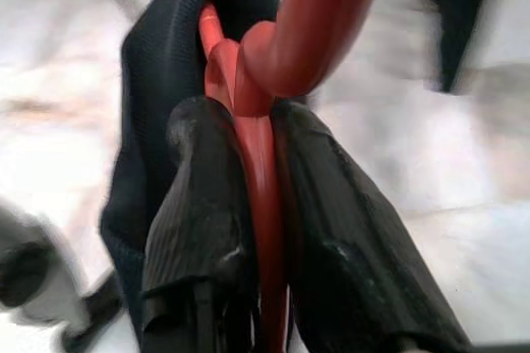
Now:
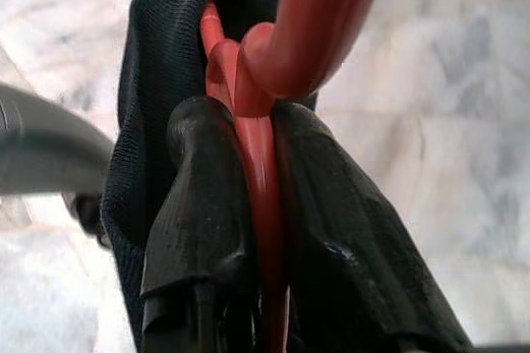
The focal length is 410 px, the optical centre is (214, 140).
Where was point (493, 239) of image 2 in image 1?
hidden
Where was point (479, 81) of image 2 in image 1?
[339, 78]
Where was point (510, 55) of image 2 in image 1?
[356, 51]
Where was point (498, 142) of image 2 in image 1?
[369, 124]
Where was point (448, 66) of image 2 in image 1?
hidden
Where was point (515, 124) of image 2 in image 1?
[376, 105]
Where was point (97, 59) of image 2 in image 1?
out of view
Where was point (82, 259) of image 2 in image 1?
out of view
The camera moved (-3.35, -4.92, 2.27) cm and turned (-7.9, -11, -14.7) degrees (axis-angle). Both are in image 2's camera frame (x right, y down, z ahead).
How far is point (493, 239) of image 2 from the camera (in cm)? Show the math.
Match in image 1: hidden, so can't triangulate
Estimated depth ≈ 73.1 cm
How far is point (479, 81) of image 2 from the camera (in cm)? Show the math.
Match in image 1: (339, 78)
Lens distortion: small
Without the rotation = (339, 78) rotated by (7.9, 11, 14.7) degrees = (457, 60)
Shift in x = 457 - 479 = -22 px
Pixels from centre = 457 - 214 = 243 px
Depth = (focal length * move right - pixels from centre * move ahead) / shift = (410 * (-3.35) - 243 * 2.27) / (-22) = (-1373.5 - 551.61) / (-22) = -1925.11 / (-22) = 87.5 cm
